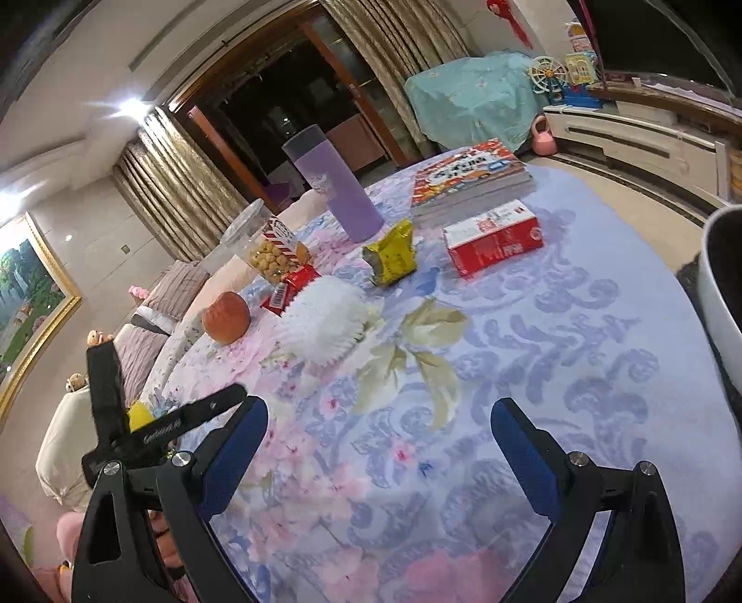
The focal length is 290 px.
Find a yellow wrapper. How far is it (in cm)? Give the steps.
Position in the image: (392, 255)
Opposite edges: (382, 237), (407, 275)
Size in pixels = √((407 − 382)² + (275 − 237)²) = 45 px
Physical size ≈ 4.7 cm
Depth = focal length × physical size / size in pixels = 290 × 4.7 / 45 = 30.3 cm
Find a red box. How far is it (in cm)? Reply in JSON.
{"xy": [494, 244], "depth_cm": 22.2}
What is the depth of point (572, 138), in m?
1.077
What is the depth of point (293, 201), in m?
3.283
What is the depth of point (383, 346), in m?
0.234
